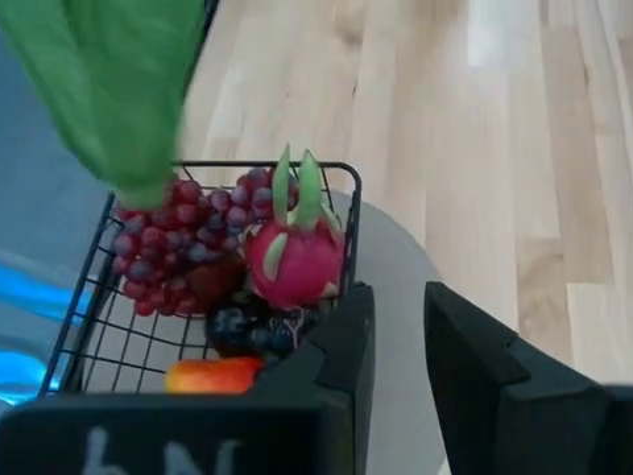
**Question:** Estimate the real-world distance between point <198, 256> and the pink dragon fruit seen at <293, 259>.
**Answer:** 9.2 cm

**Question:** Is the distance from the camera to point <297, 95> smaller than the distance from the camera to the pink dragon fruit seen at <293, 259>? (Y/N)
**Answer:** N

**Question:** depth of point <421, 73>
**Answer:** 55.4 cm

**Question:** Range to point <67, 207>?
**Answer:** 161.6 cm

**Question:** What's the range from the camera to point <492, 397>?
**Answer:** 6.2 cm

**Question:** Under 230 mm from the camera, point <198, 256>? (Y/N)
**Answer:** N

